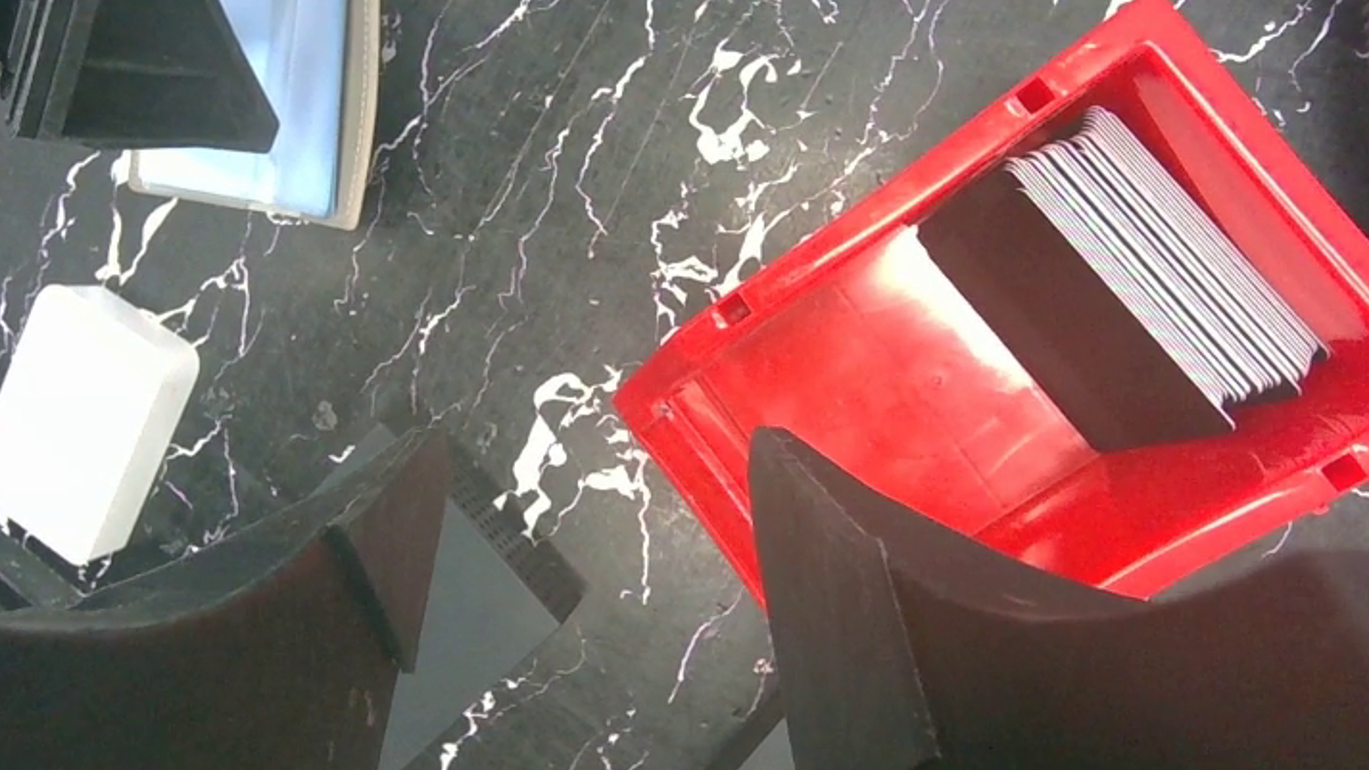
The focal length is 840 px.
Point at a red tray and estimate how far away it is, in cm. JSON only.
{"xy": [845, 352], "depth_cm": 28.7}
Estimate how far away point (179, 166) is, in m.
0.34
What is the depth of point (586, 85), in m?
0.30
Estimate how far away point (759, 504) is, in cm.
14.6
